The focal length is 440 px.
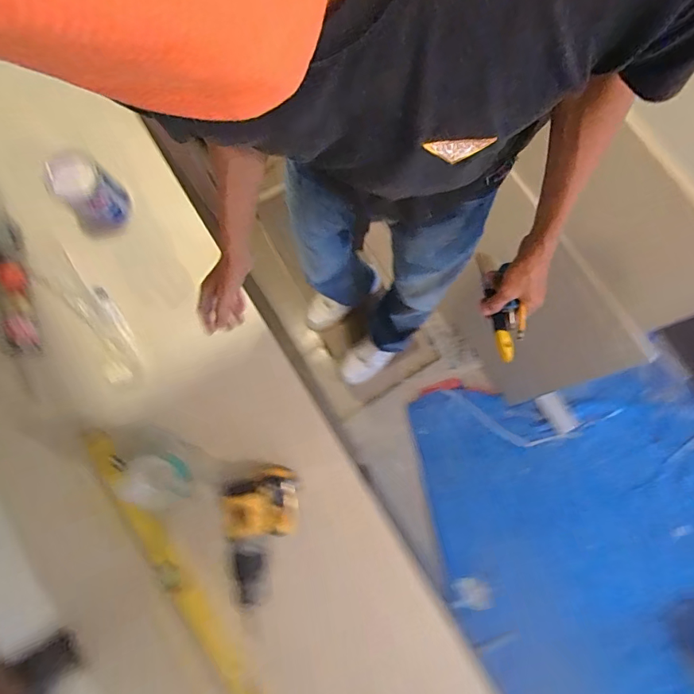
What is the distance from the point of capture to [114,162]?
988mm

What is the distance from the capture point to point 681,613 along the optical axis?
5.199 ft

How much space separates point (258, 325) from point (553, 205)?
623mm

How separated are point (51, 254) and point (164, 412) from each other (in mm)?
430

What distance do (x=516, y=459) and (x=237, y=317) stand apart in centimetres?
138.3

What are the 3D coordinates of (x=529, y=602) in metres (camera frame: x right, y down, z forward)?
(0.678, 0.939, 1.633)

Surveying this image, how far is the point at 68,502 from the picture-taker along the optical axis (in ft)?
3.425

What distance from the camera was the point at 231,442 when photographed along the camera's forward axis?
0.869 m

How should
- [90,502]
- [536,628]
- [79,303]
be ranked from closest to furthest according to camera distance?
[79,303] → [90,502] → [536,628]

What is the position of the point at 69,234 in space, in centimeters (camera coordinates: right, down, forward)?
(-59.4, -24.5, 97.6)

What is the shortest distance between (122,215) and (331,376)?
1.058m

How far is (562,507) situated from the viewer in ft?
5.510

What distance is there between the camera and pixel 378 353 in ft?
4.362

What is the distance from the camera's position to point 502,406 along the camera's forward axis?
1.753 metres

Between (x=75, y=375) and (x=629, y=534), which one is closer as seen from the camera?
(x=75, y=375)

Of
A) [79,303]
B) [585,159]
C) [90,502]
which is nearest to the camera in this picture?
[585,159]

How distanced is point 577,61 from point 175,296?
2.930 ft

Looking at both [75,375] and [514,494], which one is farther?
[514,494]

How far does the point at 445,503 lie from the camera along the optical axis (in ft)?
5.702

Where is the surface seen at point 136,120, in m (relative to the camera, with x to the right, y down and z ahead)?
(-0.475, -0.515, 1.010)

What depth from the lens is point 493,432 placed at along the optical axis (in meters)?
1.750

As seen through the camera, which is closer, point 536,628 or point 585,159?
point 585,159

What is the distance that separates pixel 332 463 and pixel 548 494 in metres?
1.195
